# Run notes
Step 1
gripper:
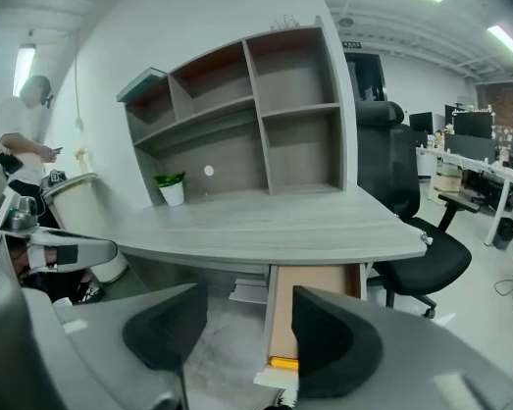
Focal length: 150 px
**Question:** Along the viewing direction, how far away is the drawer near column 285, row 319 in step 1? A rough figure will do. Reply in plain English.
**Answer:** Somewhere near 28cm.

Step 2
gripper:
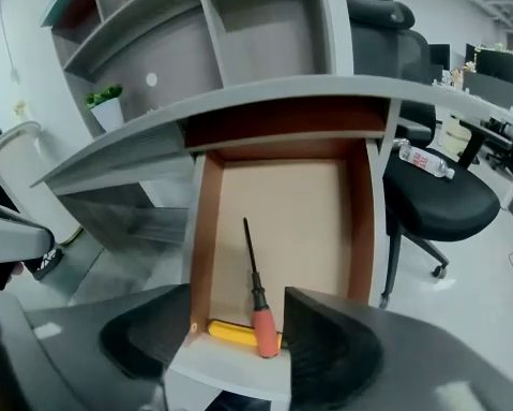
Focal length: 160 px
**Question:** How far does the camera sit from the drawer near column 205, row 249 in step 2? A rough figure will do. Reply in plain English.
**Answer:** 19cm, roughly.

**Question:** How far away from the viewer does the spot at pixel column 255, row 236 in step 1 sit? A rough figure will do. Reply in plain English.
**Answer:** The depth is 31cm.

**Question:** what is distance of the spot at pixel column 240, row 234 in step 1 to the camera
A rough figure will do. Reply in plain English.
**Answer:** Looks like 33cm.

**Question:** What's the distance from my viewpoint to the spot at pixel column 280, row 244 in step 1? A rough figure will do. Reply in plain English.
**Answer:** About 27cm.

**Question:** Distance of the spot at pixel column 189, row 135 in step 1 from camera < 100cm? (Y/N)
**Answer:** Y.

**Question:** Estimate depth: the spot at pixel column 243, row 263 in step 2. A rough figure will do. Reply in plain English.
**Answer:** 20cm or so.

